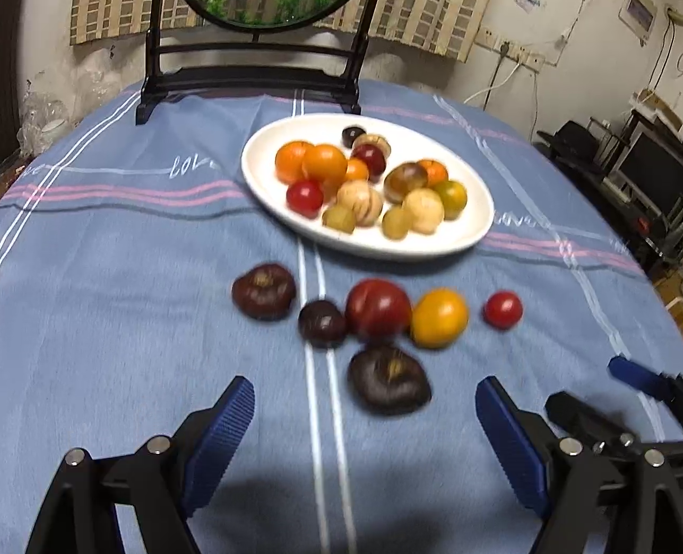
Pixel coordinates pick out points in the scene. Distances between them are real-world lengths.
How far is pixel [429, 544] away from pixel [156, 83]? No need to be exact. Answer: Roughly 25in
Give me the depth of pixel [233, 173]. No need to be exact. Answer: Roughly 12in
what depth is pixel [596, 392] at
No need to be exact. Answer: Roughly 8in
